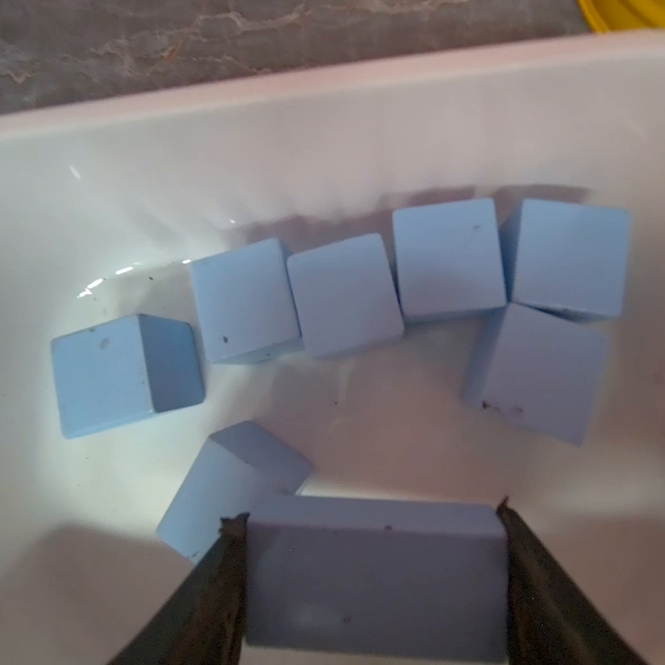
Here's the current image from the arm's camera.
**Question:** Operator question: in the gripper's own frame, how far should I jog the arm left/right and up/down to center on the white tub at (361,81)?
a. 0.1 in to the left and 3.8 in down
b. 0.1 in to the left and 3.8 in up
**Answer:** b.

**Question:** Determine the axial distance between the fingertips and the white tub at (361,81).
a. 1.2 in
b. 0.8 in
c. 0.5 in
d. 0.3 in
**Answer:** a.

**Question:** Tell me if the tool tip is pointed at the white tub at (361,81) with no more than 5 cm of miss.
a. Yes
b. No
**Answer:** b.

